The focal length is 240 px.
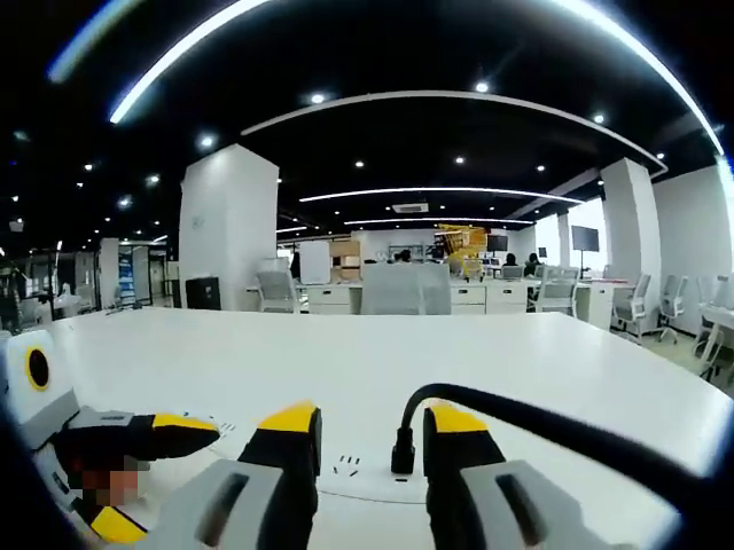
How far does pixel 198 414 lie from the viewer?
198 millimetres

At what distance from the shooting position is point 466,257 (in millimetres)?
2126

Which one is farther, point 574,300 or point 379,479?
point 574,300

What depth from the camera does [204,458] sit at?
0.439 feet

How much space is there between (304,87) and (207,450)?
3021mm

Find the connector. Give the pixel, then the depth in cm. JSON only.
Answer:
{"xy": [401, 449], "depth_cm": 13.7}

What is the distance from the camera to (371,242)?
5349 millimetres

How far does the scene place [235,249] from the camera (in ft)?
7.891

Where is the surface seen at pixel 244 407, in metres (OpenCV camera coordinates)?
(-0.146, 0.135, 0.231)

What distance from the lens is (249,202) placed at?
8.434 ft

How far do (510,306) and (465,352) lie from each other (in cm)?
178.5

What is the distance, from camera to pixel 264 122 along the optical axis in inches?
83.33

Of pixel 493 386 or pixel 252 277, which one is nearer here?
pixel 493 386

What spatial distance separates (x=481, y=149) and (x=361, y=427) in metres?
4.224

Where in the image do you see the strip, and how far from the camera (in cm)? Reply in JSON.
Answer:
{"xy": [344, 469], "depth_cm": 15.0}

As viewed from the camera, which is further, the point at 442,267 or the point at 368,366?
the point at 442,267

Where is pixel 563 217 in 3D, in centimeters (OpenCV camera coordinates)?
(491.0, -188.2, 449.6)

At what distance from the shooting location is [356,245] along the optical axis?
2.884 metres

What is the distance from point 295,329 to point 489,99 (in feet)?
8.780

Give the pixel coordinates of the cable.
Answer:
(538, 422)
